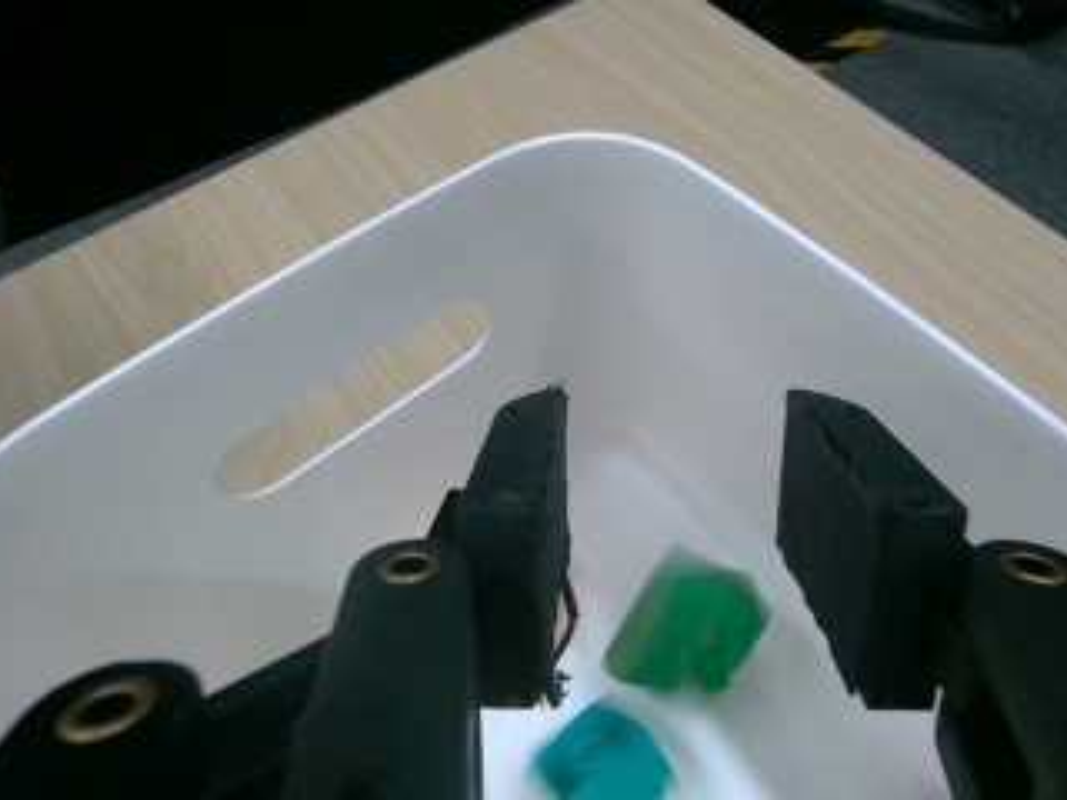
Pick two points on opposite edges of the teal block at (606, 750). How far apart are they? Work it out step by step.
Physical size ≈ 3.8 cm
Edge pixels: (541, 750), (661, 750)
Size in pixels = 661 - 541 = 120 px
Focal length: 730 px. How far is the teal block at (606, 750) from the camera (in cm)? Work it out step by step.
Distance from the camera = focal length · physical size / size in pixels = 730 · 3.8 / 120 = 23.1 cm
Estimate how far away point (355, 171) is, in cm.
38.6
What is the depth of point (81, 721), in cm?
5.5
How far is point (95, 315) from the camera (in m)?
0.344
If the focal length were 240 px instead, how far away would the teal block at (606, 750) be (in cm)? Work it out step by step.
Distance from the camera = focal length · physical size / size in pixels = 240 · 3.8 / 120 = 7.6 cm
